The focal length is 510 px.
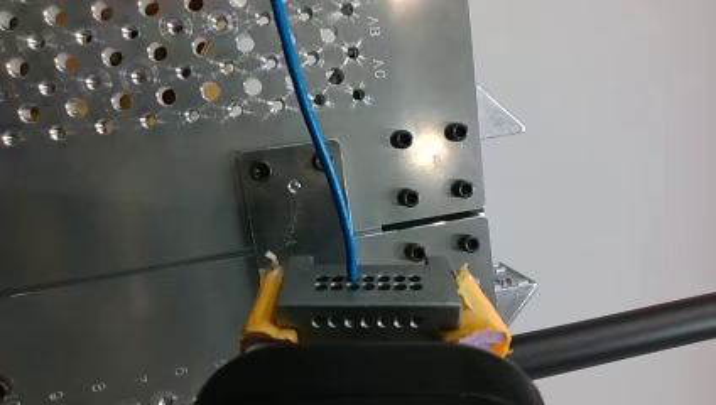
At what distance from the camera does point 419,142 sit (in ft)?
0.860

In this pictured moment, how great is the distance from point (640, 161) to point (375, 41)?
0.194m

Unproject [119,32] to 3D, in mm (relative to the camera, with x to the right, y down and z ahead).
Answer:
(-109, -83, 230)

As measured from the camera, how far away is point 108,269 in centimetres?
24.6

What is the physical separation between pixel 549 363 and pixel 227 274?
0.696 feet

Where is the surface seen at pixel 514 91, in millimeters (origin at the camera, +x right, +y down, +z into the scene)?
(90, -73, 298)

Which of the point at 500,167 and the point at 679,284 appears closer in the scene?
the point at 500,167

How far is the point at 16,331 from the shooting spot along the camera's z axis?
0.242 metres

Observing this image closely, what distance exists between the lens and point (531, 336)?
1.089 feet

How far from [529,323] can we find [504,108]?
0.139 metres

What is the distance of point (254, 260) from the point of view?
25.6 cm

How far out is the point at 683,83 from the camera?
32.1 cm

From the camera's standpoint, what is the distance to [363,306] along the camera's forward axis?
0.118m

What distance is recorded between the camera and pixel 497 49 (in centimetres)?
29.2

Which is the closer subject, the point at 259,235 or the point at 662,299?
the point at 259,235

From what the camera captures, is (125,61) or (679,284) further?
(679,284)

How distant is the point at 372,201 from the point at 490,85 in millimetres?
102
